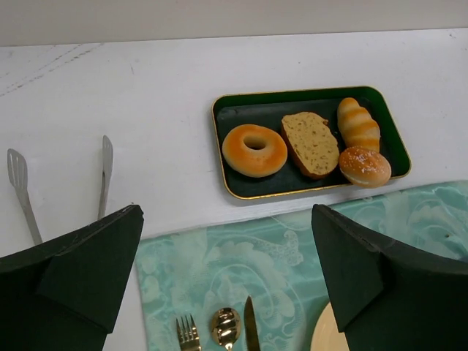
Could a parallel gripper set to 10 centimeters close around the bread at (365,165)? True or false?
true
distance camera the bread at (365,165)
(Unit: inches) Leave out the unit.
15.7
